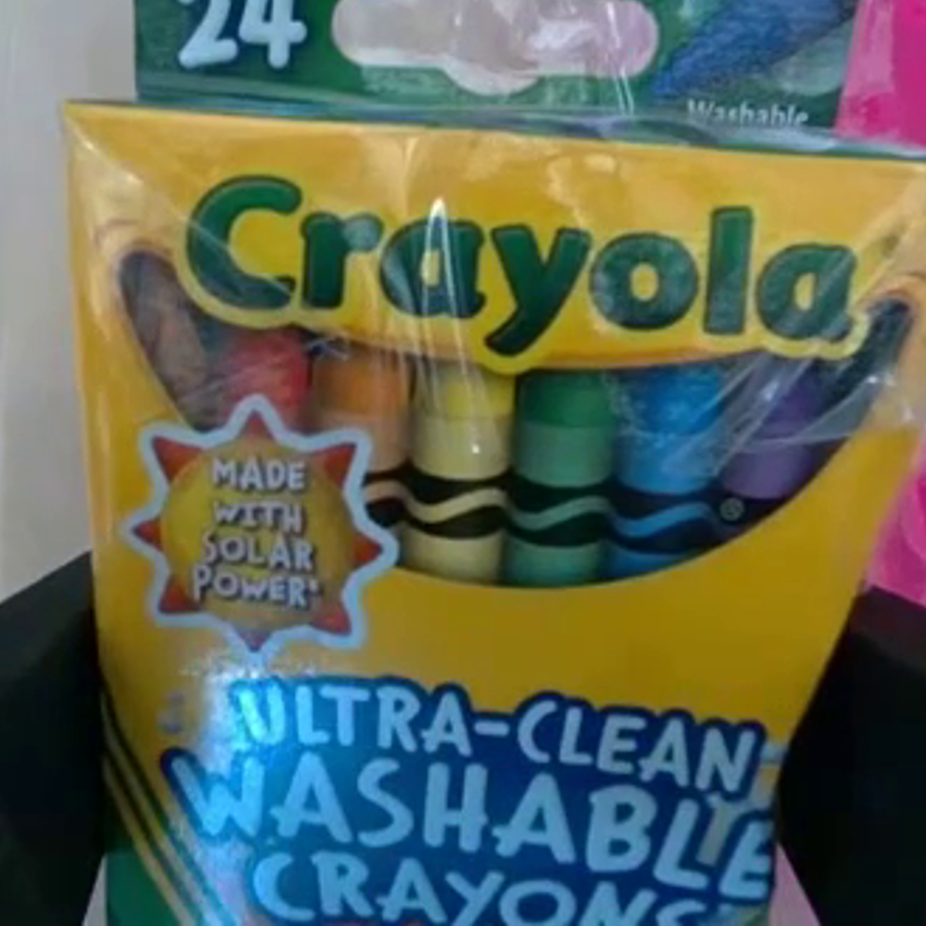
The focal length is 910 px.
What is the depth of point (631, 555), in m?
0.07
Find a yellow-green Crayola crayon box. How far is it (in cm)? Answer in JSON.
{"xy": [516, 367], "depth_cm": 6.9}
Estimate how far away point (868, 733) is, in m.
0.08
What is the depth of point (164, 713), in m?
0.08
